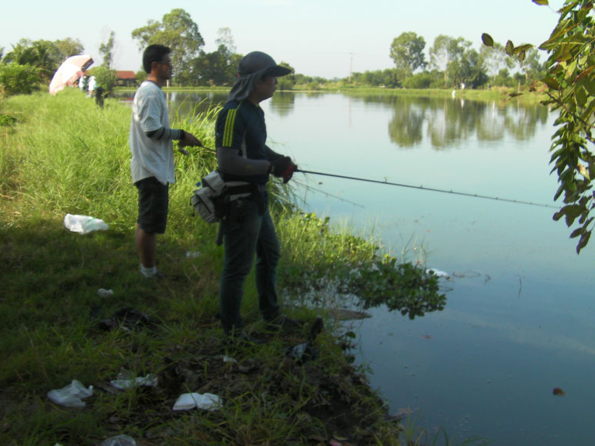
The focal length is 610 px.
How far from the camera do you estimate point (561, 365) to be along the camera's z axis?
435 cm

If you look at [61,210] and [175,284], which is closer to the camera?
[175,284]

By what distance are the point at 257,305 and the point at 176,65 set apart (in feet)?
79.0

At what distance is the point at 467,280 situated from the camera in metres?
6.15

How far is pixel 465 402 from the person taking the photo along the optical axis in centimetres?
378

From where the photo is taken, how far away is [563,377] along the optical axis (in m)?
4.17

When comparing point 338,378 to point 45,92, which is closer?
point 338,378

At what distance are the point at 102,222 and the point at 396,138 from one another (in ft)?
42.6

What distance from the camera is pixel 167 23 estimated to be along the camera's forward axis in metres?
28.0

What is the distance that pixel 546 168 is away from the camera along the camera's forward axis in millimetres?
12276

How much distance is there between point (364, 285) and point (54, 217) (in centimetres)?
298

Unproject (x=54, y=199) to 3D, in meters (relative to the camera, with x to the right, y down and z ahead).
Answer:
(-2.44, -0.23, 6.05)

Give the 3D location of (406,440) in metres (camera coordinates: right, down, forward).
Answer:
(0.55, 1.10, 3.15)

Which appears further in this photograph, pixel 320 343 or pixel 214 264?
pixel 214 264

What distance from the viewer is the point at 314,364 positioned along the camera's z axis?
3474 millimetres

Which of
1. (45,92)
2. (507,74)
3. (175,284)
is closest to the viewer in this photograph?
(175,284)

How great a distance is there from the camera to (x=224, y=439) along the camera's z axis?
2.63 m

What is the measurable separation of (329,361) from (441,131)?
1703cm

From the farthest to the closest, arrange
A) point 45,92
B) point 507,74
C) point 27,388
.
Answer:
1. point 507,74
2. point 45,92
3. point 27,388

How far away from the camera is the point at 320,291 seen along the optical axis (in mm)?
5446

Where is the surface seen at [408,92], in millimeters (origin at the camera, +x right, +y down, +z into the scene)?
(11743, -13836, 65031)

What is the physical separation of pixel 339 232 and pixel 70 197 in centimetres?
293

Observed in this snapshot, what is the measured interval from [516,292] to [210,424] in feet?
13.1
